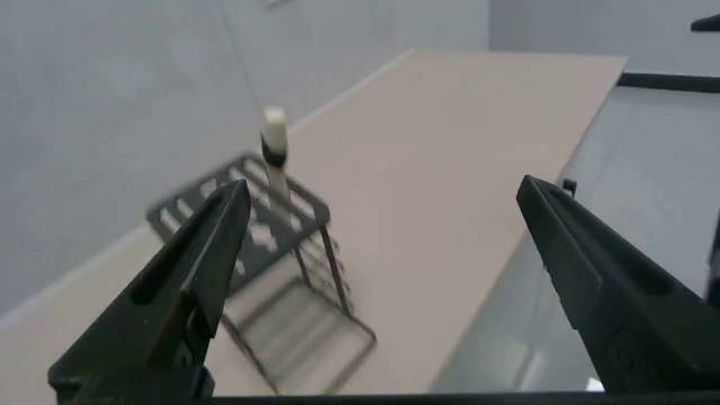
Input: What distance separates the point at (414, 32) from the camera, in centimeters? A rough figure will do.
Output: 123 cm
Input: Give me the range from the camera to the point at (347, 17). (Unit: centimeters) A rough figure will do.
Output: 98 cm
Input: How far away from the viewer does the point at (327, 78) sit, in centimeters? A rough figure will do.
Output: 100 cm
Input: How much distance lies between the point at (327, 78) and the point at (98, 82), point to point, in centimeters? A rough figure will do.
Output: 55 cm
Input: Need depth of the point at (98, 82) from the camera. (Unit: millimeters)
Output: 597 mm
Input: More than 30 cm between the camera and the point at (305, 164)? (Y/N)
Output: Y
